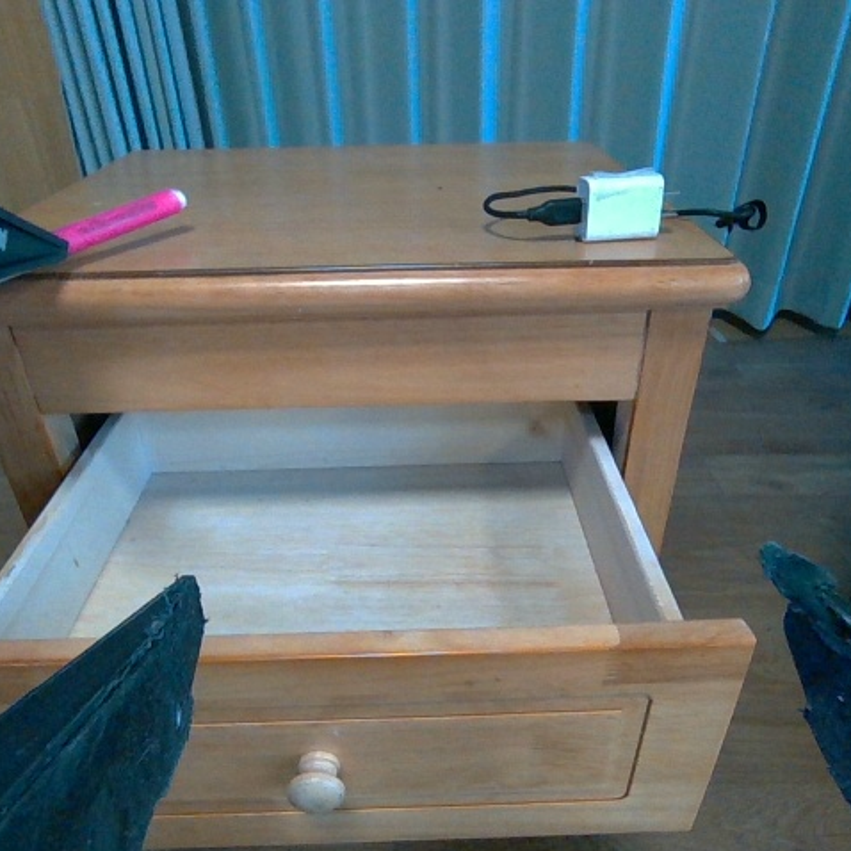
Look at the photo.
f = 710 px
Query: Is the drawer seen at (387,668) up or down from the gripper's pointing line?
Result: Down.
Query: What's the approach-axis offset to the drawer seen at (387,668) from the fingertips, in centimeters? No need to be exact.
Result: About 12 centimeters.
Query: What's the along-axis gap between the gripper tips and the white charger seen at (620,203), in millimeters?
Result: About 359 millimeters.
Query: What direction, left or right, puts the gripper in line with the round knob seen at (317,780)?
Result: Left.
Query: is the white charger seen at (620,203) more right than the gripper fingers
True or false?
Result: True.
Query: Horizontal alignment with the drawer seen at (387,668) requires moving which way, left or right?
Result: Left.
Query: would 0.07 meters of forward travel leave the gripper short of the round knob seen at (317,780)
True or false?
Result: True.
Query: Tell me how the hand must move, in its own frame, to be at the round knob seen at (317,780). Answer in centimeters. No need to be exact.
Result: 5 centimeters to the left, then 20 centimeters down, then 11 centimeters forward.
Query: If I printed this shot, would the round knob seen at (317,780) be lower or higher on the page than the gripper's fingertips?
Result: Lower.
